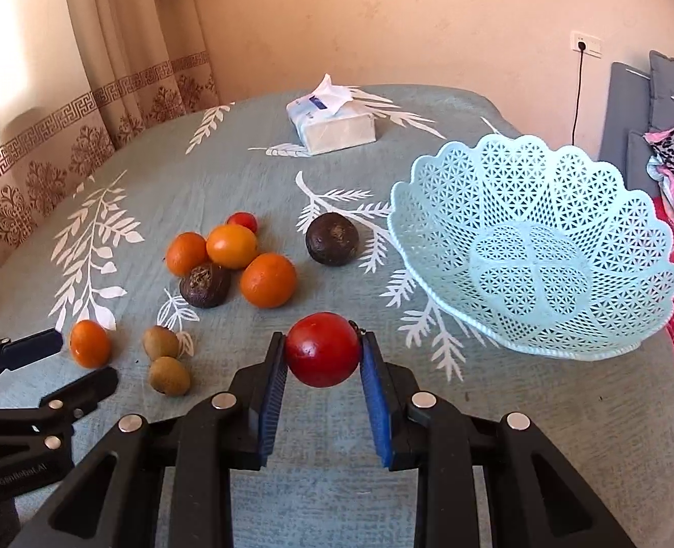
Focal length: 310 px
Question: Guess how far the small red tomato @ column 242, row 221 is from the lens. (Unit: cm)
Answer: 26.3 centimeters, roughly.

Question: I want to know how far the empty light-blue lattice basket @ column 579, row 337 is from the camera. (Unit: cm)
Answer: The empty light-blue lattice basket @ column 579, row 337 sits about 14.5 centimeters away.

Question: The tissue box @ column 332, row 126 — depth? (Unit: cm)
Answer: Roughly 35.3 centimeters from the viewpoint.

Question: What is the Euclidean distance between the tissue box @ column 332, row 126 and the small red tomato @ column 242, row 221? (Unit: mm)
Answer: It comes to 179 millimeters.

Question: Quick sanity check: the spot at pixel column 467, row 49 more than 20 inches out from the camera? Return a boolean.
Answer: True

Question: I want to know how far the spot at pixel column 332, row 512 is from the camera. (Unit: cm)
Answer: That's 11.9 centimeters.

